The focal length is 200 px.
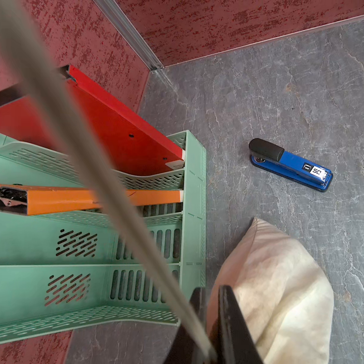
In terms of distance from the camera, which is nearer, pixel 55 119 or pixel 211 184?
pixel 55 119

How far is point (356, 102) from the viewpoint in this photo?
0.341 metres

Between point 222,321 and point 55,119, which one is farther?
point 222,321

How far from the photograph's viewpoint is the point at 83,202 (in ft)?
0.738

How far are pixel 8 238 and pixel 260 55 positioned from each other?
62.7 centimetres

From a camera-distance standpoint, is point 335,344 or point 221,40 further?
point 221,40

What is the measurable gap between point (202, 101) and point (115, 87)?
275mm

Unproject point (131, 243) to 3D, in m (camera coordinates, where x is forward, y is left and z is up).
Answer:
(0.043, 0.010, -0.012)

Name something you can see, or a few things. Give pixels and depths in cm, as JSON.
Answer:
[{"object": "red folder", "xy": [112, 132], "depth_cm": 32.1}]

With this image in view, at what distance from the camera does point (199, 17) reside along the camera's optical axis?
567 millimetres

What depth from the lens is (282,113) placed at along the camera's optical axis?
417 millimetres

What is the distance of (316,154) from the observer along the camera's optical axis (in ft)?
1.161

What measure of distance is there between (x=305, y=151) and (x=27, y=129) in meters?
0.468

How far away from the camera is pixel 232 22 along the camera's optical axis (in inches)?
21.65

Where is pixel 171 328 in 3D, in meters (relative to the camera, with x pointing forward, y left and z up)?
(0.408, 0.016, -0.268)

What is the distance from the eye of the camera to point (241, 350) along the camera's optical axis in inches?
2.31

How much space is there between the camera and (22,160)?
401mm

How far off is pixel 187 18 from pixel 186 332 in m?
0.702
